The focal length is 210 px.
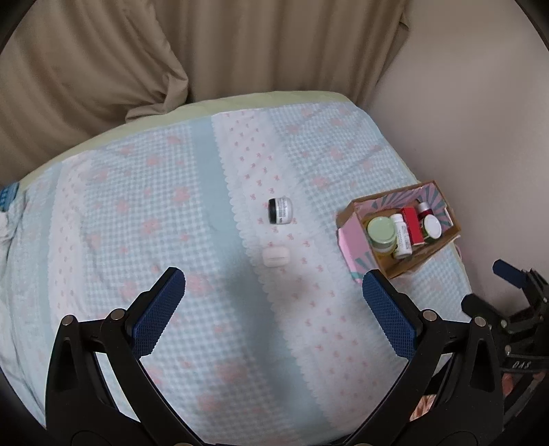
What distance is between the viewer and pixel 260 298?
1.198 feet

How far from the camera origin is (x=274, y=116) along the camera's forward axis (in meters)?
0.603

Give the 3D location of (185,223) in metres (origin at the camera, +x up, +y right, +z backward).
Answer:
(-0.025, -0.189, -0.414)

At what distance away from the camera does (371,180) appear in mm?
534

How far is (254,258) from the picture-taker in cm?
40.1

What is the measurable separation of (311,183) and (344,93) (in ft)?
2.082

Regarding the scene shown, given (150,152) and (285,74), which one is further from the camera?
(285,74)

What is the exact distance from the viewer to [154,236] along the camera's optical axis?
38.9 centimetres

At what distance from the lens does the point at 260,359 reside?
307mm

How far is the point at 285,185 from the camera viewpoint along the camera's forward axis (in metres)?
0.490

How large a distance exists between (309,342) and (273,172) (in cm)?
38.3

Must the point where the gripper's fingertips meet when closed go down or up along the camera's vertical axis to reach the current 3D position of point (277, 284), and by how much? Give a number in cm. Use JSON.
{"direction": "down", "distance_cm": 10.2}

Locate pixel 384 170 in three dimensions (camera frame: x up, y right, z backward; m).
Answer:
(0.123, 0.322, -0.561)

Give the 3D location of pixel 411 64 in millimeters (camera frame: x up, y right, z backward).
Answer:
(581, 538, -549)

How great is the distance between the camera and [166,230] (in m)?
0.401

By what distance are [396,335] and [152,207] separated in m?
0.486

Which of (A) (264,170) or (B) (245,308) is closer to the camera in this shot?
(B) (245,308)

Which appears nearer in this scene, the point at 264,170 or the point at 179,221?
the point at 179,221

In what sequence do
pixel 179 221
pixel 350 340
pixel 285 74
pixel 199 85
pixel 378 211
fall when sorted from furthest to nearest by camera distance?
pixel 285 74 > pixel 199 85 > pixel 378 211 > pixel 179 221 > pixel 350 340

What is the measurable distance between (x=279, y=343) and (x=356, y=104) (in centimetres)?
100.7

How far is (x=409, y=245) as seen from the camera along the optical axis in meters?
0.409

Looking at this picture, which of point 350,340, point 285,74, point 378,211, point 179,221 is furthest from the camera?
point 285,74

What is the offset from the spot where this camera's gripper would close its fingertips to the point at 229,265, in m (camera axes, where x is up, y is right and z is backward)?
(-0.068, -0.088, -0.257)

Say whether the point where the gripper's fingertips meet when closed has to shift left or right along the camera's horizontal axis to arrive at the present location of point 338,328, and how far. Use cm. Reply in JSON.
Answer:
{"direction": "right", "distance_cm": 12.0}

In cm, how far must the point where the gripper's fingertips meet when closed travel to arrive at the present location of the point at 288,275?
27.7

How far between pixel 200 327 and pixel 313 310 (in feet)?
0.695

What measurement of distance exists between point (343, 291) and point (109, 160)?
0.693 meters
